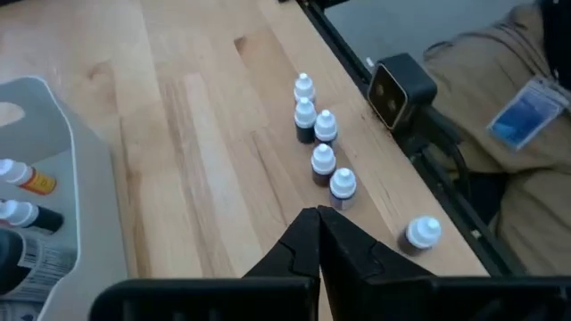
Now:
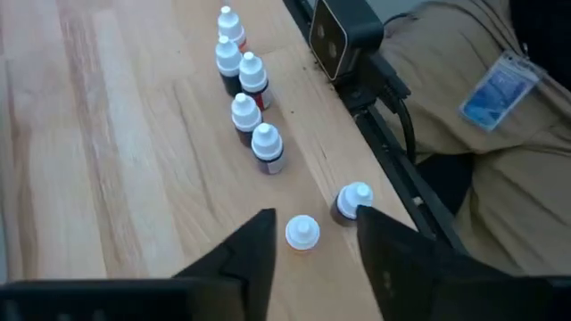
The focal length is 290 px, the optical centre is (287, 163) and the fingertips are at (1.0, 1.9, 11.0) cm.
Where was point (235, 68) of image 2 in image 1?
[311, 121]
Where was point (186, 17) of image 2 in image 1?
[260, 78]
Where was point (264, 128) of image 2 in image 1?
[345, 172]
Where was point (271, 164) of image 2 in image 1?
[345, 201]
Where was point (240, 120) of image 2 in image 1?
[319, 165]
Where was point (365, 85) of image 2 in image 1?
[419, 132]
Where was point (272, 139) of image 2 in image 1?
[350, 181]
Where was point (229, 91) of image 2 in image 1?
[300, 139]
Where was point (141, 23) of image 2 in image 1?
[223, 85]
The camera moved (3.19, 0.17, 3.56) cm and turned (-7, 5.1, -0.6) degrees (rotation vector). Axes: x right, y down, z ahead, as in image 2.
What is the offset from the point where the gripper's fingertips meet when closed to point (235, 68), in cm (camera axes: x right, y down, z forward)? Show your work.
Match in image 1: (311, 121)
Lens distortion: small
Without the rotation = (311, 121) rotated by (7, -5.1, 0.6) degrees = (286, 84)
Parallax in x = 286 - 235 = 51 px
Pixels from centre = 286 - 287 = -1 px
Depth = (focal length · move right - pixels from centre · move ahead) / parallax = (290 · 3.19 - (-1) · 3.56) / 51 = (925.1 - (-3.56)) / 51 = 928.66 / 51 = 18.2 cm
Right of the camera = (x - centre x) · depth / focal length = (235 - 287) · 18.2 / 290 = -3.3 cm
Down from the camera = (y - centre y) · depth / focal length = (68 - 163) · 18.2 / 290 = -6.0 cm
From the fingertips = (right, down, depth) - fingertips = (-3.3, -6.0, 18.2) - (1.0, 1.9, 11.0) = (-4.3, -7.9, 7.2) cm
Between the fingers? no
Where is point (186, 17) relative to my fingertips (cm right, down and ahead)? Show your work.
Match in image 1: (260, 78)
Lens distortion: small
Without the rotation = (260, 78) rotated by (7, -5.1, 0.6) degrees = (233, 36)
Parallax in x = 233 - 186 = 47 px
Pixels from centre = 233 - 287 = -54 px
Depth = (focal length · move right - pixels from centre · move ahead) / parallax = (290 · 3.19 - (-54) · 3.56) / 47 = (925.1 - (-192.24)) / 47 = 1117.34 / 47 = 23.8 cm
Right of the camera ≈ -8.4 cm
Down from the camera ≈ -12.1 cm
From the fingertips = (right, down, depth) - fingertips = (-8.4, -12.1, 23.8) - (1.0, 1.9, 11.0) = (-9.4, -14.0, 12.8) cm
Between the fingers? no
